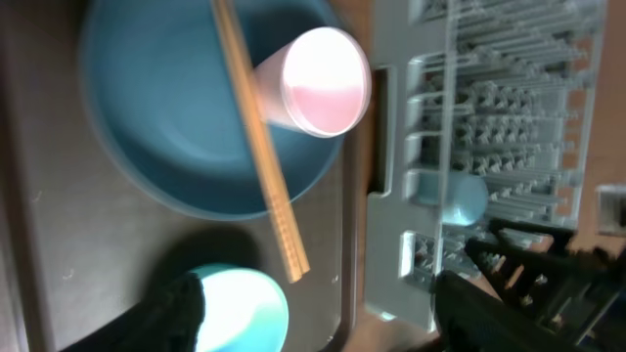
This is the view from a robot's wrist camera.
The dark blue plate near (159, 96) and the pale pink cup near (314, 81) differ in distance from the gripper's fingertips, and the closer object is the pale pink cup.
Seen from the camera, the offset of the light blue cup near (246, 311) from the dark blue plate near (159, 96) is 53 mm to the right, 192 mm down and 64 mm forward.
